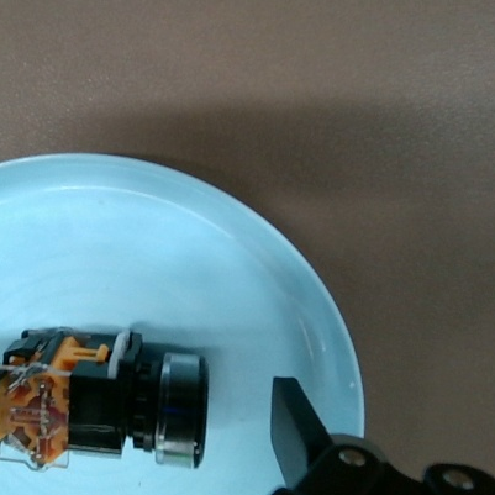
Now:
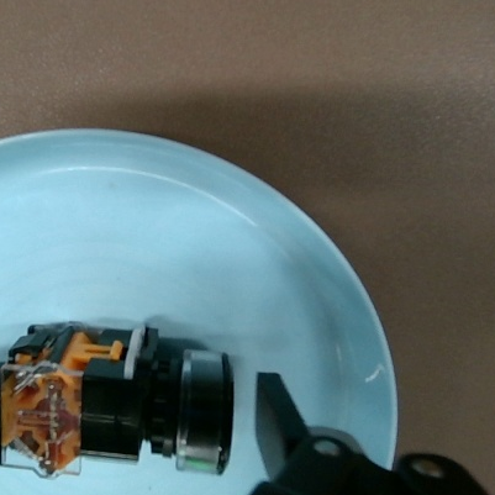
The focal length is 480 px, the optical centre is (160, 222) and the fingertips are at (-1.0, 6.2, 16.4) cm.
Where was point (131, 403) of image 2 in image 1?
[114, 401]
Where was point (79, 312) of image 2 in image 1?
[71, 318]
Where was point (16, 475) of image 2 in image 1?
[10, 469]
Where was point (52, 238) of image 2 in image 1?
[46, 251]
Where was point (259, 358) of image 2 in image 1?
[236, 361]
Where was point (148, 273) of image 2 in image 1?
[134, 283]
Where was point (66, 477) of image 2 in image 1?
[55, 469]
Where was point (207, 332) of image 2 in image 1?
[188, 337]
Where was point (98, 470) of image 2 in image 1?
[84, 464]
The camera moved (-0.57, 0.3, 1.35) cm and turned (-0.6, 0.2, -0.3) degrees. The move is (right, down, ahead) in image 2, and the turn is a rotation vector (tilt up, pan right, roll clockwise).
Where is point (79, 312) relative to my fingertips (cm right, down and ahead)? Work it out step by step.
Match in image 1: (71, 318)
Lens distortion: small
Corrected for the turn = (71, 318) rotated by (0.6, -0.2, 0.3) degrees = (69, 312)
Shift in x = 69 - 79 = -10 px
Pixels from centre = 69 - 160 = -91 px
Depth = (focal length * move right - pixels from centre * move ahead) / shift = (480 * (-0.57) - (-91) * 1.35) / (-10) = (-273.6 - (-122.85)) / (-10) = -150.75 / (-10) = 15.1 cm
Right of the camera = (x - centre x) * depth / focal length = (79 - 160) * 15.1 / 480 = -2.5 cm
Down from the camera = (y - centre y) * depth / focal length = (312 - 222) * 15.1 / 480 = 2.8 cm
Offset = (right, down, depth) - fingertips = (-2.5, 2.8, 15.1) - (-1.0, 6.2, 16.4) = (-1.5, -3.4, -1.3) cm
Between the fingers? no
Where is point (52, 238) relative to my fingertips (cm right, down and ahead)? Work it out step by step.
Match in image 1: (46, 251)
Lens distortion: small
Corrected for the turn = (46, 251) rotated by (0.6, -0.2, 0.3) degrees = (44, 245)
Shift in x = 44 - 52 = -8 px, too small to triangulate
Depth by eye ~ 14.8 cm
Right of the camera = (x - centre x) * depth / focal length = (52 - 160) * 14.8 / 480 = -3.3 cm
Down from the camera = (y - centre y) * depth / focal length = (238 - 222) * 14.8 / 480 = 0.5 cm
Offset = (right, down, depth) - fingertips = (-3.3, 0.5, 14.8) - (-1.0, 6.2, 16.4) = (-2.3, -5.7, -1.6) cm
Between the fingers? no
